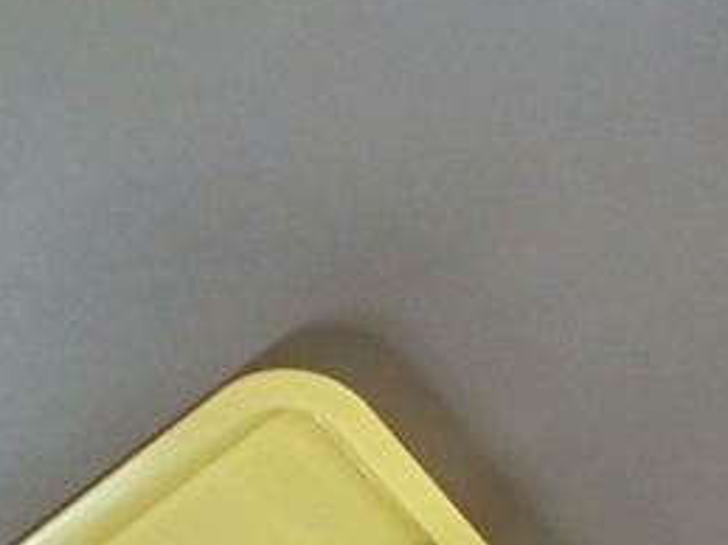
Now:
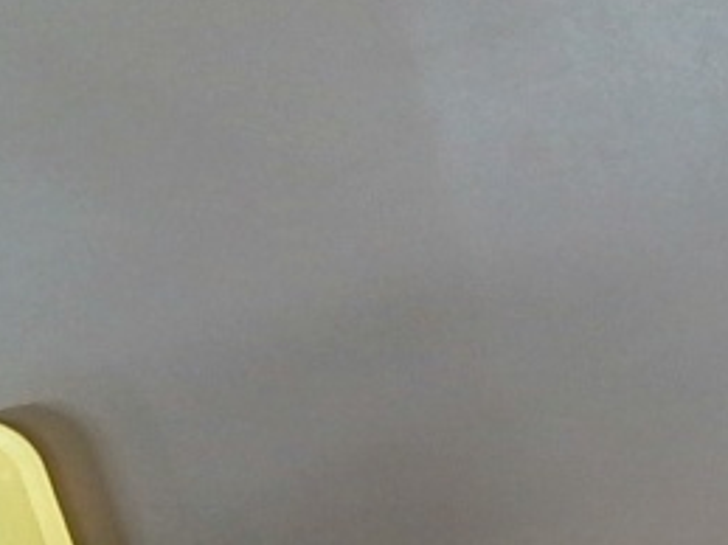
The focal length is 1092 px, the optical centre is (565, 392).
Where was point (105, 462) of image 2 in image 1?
[429, 369]
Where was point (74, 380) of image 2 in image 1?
[343, 270]
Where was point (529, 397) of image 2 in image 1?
out of view
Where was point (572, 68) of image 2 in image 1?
out of view
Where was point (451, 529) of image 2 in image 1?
out of view
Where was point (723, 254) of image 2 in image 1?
out of view
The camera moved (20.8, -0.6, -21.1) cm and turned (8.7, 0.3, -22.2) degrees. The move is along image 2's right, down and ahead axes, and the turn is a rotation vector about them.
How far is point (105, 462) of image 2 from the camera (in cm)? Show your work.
Match in image 1: (429, 369)
Lens distortion: small
Without the rotation = (429, 369) rotated by (-8.7, -0.3, 22.2) degrees = (410, 480)
Disparity in x = 410 - 105 = 305 px
Pixels from centre = 410 - 565 = -155 px
Depth = (focal length * move right - pixels from centre * move ahead) / disparity = (1092 * 20.8 - (-155) * (-21.1)) / 305 = (22713.6 - 3270.5) / 305 = 19443.1 / 305 = 63.7 cm
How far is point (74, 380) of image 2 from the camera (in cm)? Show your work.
Match in image 1: (343, 270)
Lens distortion: small
Without the rotation = (343, 270) rotated by (-8.7, -0.3, 22.2) degrees = (370, 357)
Disparity in x = 370 - 74 = 296 px
Pixels from centre = 370 - 565 = -195 px
Depth = (focal length * move right - pixels from centre * move ahead) / disparity = (1092 * 20.8 - (-195) * (-21.1)) / 296 = (22713.6 - 4114.5) / 296 = 18599.1 / 296 = 62.8 cm
